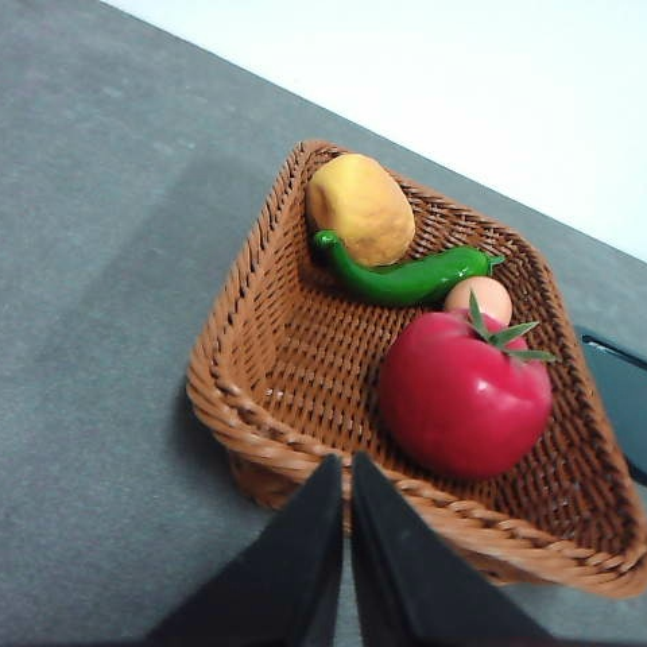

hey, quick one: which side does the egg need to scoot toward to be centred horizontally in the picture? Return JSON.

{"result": "left"}

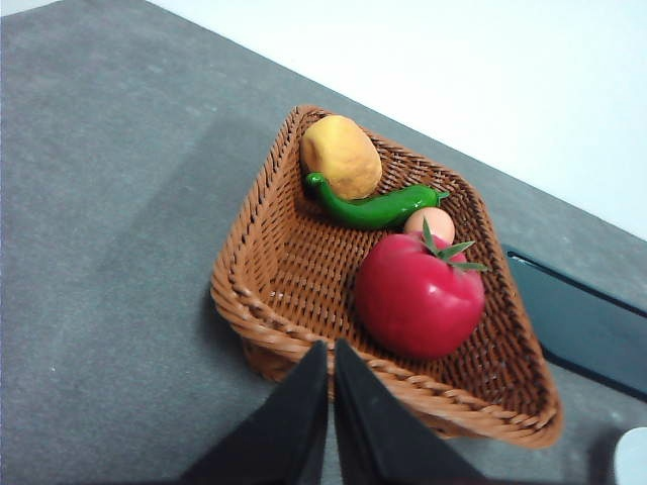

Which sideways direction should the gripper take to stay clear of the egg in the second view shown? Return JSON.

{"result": "left"}

